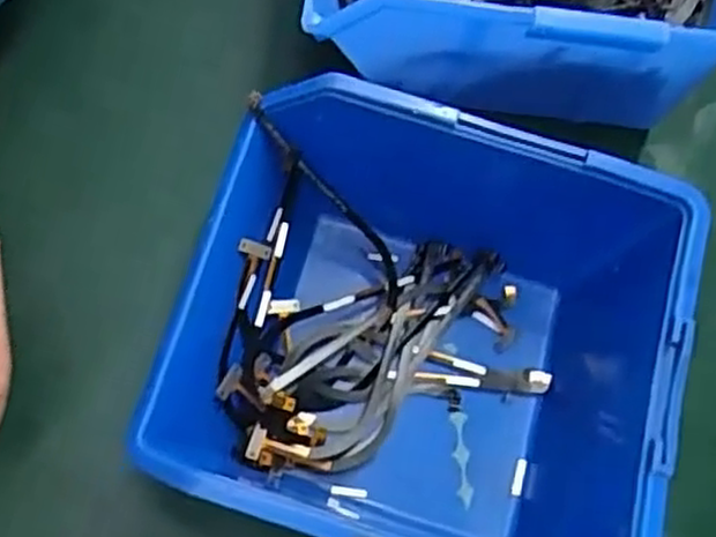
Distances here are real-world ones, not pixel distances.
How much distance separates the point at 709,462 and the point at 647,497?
8.2 cm

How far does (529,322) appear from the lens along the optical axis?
11.03 inches

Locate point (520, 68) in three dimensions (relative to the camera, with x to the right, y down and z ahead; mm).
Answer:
(52, -64, 279)

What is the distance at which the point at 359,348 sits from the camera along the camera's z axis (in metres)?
0.265

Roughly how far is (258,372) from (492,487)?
0.262 ft

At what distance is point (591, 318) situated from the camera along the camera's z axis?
0.919 ft

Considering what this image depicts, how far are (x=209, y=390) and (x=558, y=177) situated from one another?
0.368ft

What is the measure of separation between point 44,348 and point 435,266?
0.127 meters

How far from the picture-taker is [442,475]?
0.858ft

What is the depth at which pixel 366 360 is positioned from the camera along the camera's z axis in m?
0.266

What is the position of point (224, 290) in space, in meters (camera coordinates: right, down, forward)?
(-0.037, 0.006, 0.235)

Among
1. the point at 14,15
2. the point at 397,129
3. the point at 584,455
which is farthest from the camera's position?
the point at 14,15

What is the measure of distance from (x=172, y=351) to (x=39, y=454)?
2.48 inches

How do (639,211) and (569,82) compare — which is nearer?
(639,211)

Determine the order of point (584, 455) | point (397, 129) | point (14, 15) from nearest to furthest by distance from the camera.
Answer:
point (397, 129) < point (584, 455) < point (14, 15)

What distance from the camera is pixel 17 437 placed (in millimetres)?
243

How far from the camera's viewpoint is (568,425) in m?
0.272

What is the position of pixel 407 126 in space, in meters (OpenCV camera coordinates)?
(0.013, -0.039, 0.236)

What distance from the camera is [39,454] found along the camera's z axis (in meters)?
0.244

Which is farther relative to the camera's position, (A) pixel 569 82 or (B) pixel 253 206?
(A) pixel 569 82

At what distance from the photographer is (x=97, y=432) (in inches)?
9.88

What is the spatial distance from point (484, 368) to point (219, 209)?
0.327 feet
